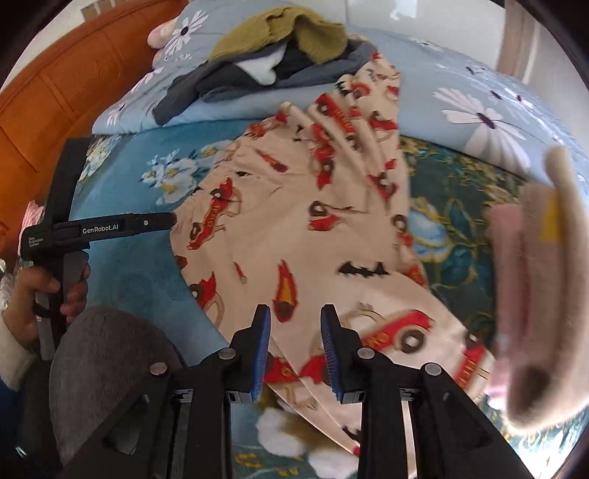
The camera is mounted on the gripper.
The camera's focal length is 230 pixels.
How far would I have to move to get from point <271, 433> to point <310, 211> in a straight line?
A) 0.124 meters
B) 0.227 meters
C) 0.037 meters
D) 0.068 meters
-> B
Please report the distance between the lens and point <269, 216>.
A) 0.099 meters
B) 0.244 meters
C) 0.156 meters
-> B
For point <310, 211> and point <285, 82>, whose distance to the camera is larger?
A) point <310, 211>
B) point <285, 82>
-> B
